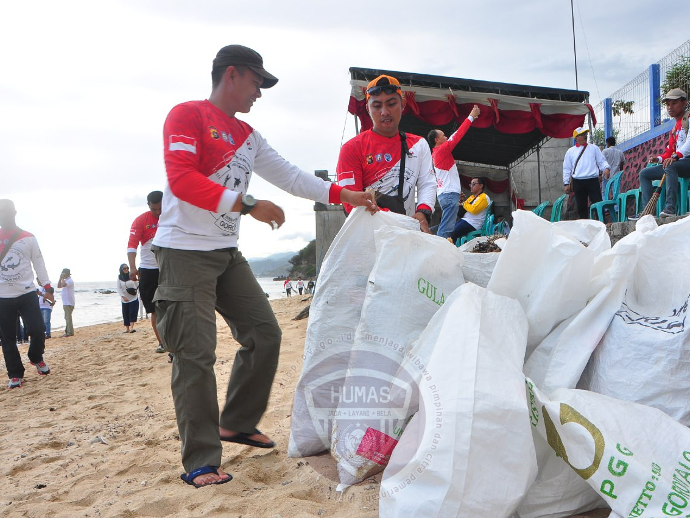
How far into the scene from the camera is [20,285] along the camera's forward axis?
4264 millimetres

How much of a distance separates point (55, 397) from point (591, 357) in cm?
372

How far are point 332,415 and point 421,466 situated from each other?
0.68m

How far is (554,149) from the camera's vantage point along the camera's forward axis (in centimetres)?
1294

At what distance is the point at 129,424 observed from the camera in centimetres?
267

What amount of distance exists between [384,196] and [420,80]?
5260 millimetres

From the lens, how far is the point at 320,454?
5.87 feet

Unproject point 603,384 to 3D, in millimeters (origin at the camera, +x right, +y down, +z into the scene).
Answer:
(692, 334, 1327)

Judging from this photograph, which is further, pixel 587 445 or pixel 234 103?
pixel 234 103

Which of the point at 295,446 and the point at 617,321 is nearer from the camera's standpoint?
the point at 617,321

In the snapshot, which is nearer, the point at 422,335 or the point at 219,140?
the point at 422,335

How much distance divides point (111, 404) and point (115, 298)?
1858 inches

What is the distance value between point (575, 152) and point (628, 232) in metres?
2.82

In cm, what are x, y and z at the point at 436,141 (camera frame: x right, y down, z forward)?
(92, -119, 505)

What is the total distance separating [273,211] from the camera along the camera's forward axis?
1.73 meters

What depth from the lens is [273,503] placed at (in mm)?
1488

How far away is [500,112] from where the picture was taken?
24.5ft

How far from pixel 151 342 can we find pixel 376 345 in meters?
5.68

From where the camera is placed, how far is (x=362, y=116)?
711cm

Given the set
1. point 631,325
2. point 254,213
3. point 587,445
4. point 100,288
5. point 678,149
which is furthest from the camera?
point 100,288

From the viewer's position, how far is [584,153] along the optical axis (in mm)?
5942

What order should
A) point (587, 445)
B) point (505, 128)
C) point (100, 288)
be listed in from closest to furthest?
point (587, 445), point (505, 128), point (100, 288)

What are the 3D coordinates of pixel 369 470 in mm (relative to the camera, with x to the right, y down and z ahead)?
(74, 627, 1489)
